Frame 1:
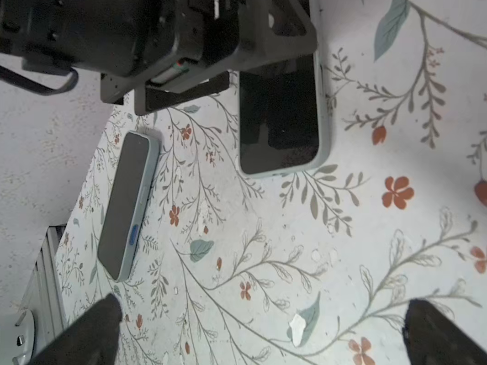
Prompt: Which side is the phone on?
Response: left

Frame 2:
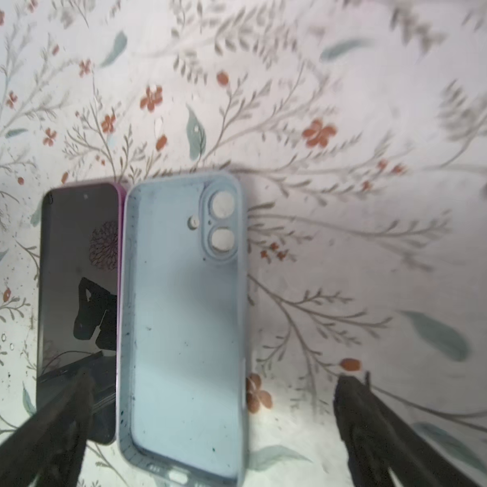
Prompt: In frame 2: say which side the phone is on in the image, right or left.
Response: left

